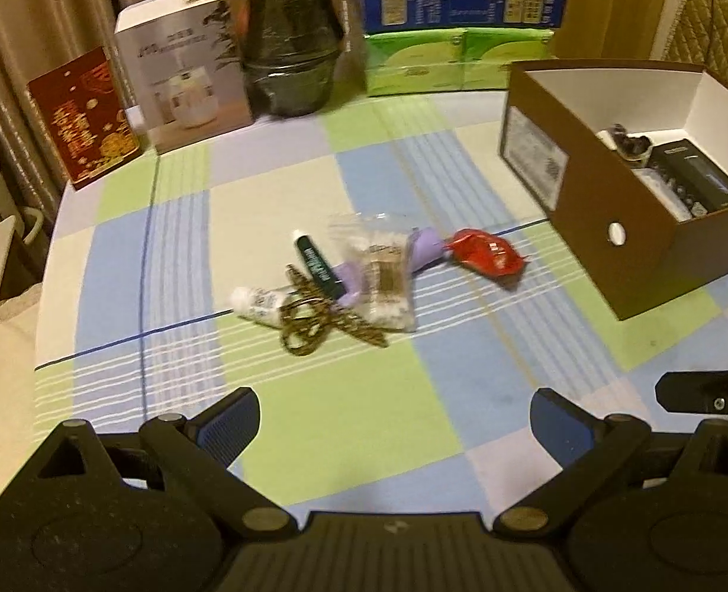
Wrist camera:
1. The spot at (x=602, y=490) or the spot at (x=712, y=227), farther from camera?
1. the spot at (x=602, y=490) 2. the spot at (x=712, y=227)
2.
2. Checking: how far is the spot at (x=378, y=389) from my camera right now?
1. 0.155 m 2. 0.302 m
2.
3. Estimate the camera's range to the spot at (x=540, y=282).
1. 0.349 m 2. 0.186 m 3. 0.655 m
1.
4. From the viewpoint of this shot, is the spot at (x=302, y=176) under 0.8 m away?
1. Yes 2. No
1.
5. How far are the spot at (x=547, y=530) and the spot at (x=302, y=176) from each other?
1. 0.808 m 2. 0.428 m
2.
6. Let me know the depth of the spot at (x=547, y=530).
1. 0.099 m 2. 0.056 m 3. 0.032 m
2.
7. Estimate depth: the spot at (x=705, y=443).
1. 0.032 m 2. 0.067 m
2.
